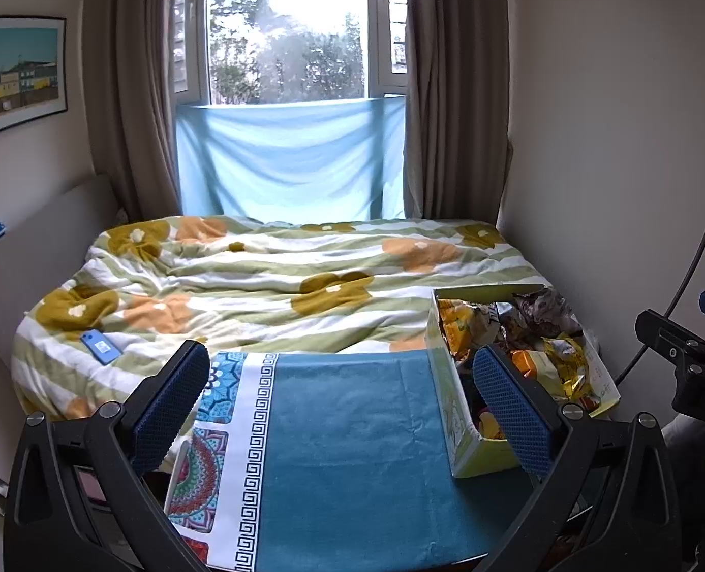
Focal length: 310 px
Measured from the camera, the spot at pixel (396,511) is 13.2 inches away.
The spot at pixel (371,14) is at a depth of 43.7 inches.
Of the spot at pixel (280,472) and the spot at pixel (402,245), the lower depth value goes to the spot at pixel (280,472).
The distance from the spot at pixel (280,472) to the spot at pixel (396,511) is 6.7 inches.
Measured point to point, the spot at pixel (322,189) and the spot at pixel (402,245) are 25.0 inches apart.
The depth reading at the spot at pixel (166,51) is 36.7 inches.
